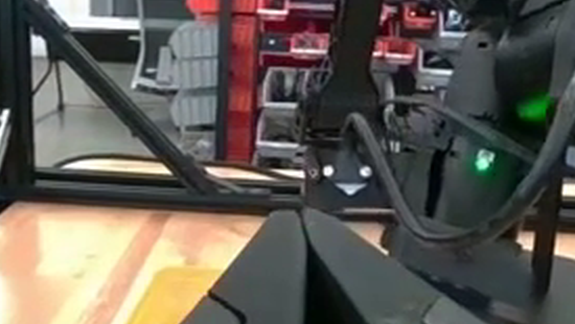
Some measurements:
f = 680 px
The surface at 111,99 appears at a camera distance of 73.9 cm.
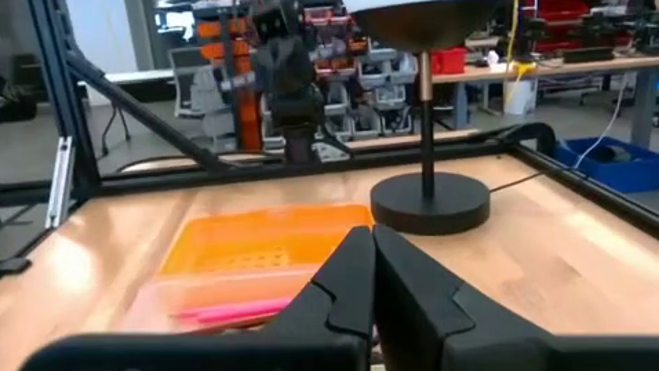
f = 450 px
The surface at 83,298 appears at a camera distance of 46.1 cm.
